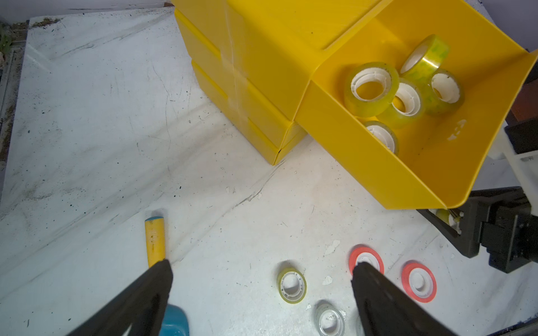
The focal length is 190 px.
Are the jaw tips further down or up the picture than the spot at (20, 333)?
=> Up.
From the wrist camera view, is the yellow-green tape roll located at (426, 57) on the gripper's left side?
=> No.
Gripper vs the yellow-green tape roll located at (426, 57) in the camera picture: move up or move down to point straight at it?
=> up
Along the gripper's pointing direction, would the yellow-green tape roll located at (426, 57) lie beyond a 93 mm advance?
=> Yes.
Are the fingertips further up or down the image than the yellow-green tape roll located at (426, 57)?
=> Down.
